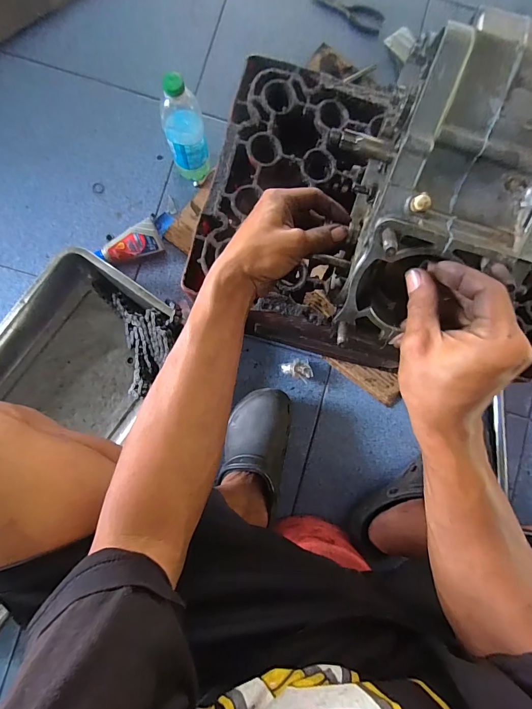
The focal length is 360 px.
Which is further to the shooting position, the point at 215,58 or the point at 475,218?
the point at 215,58

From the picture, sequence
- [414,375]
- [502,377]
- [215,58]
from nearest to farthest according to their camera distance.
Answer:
1. [502,377]
2. [414,375]
3. [215,58]

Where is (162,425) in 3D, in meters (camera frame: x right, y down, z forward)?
(-0.080, 0.055, 0.279)

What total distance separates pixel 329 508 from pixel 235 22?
0.964m

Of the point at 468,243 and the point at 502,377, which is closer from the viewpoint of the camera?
the point at 502,377

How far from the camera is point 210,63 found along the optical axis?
0.713m

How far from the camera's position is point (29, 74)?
2.311 feet

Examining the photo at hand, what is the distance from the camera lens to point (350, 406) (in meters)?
0.684

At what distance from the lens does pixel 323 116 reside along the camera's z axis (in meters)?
0.441

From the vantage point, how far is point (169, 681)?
0.214 meters

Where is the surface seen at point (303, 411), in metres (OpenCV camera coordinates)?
(0.071, 0.108, 0.679)

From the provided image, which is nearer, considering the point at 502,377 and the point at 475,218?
the point at 502,377

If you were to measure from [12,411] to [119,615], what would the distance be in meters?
0.196

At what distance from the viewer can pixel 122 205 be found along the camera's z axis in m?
0.690

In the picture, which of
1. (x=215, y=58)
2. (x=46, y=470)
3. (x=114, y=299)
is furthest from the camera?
(x=215, y=58)

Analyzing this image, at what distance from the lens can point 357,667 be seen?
0.309 meters

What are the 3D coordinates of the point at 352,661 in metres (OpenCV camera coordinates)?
(0.075, 0.268, 0.315)

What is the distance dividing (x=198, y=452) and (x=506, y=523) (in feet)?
0.798

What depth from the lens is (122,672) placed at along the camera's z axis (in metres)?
0.194

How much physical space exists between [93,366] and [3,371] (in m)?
0.146

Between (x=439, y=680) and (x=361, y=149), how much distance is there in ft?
1.457

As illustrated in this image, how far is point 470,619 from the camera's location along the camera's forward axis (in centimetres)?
28.7

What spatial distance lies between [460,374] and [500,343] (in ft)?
0.095
